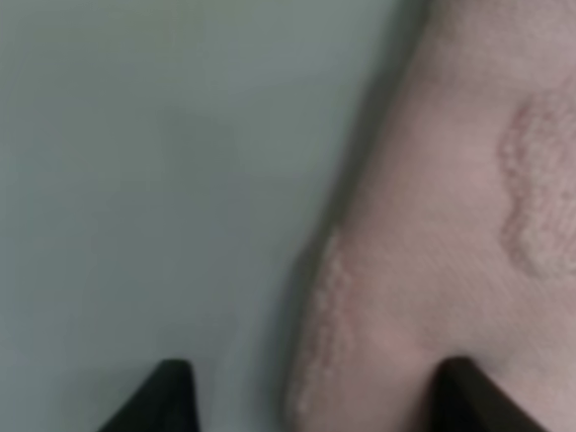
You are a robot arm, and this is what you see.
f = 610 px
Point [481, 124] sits 9.5 cm from the camera.
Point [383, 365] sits 10.8 cm from the camera.
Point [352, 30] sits 9.2 cm from the camera.
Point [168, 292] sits 11.1 cm from the camera.
